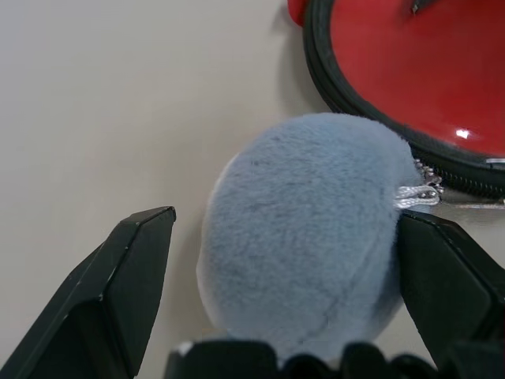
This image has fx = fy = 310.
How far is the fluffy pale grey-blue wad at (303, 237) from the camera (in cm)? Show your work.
True span ~ 5.4 cm
Edges: (204, 220), (394, 253)
Apparent span = sqrt((394 - 204)**2 + (253 - 220)**2) = 193 px
Depth = focal length * true span / apparent span = 310 * 5.4 / 193 = 8.7 cm
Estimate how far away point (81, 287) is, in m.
0.060
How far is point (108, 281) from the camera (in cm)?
6.1
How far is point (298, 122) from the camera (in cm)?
9.4
